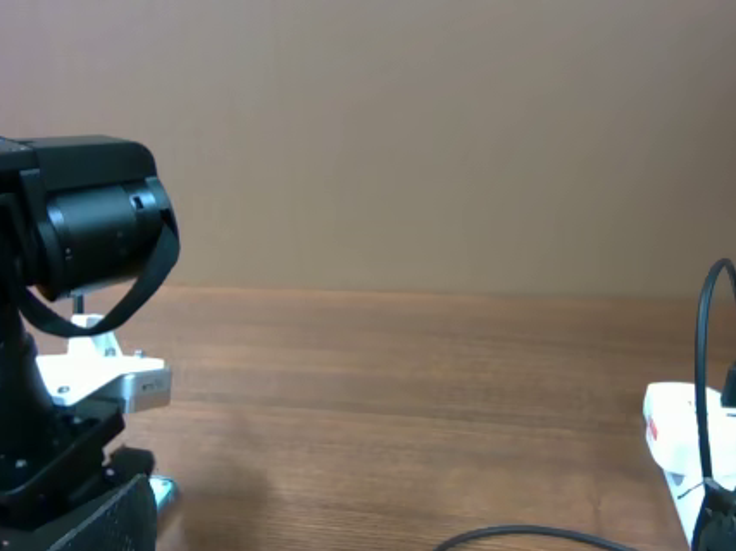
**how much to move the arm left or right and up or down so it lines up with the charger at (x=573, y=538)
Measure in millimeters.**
83 mm right and 182 mm down.

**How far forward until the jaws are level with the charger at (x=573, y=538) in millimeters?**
166 mm.

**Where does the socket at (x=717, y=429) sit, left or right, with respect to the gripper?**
Right.

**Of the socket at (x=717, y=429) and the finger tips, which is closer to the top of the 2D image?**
The socket at (x=717, y=429).

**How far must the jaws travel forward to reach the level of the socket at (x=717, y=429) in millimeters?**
191 mm.

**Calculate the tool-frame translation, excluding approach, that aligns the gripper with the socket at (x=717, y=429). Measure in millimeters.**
166 mm right and 125 mm down.

